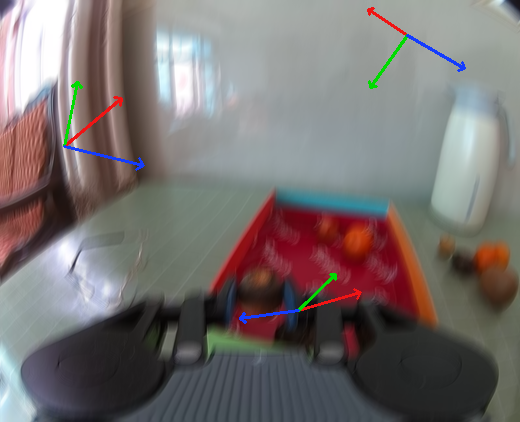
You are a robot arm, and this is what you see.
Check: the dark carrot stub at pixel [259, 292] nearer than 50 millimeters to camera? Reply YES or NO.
NO.
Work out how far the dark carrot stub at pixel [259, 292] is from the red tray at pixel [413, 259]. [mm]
157 millimeters.
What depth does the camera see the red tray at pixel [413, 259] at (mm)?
191 millimeters.
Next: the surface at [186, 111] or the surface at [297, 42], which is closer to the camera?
The surface at [297, 42].
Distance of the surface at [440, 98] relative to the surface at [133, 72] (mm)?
741 millimeters.
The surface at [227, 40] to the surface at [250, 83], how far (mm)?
122 millimeters.
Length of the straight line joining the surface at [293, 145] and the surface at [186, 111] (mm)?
268 millimeters.
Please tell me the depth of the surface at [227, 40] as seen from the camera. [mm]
415 millimeters.
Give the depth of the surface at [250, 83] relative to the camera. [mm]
452 millimeters.
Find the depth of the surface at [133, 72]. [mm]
498 millimeters.
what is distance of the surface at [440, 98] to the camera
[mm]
341 millimeters.
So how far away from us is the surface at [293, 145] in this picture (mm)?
490 millimeters.
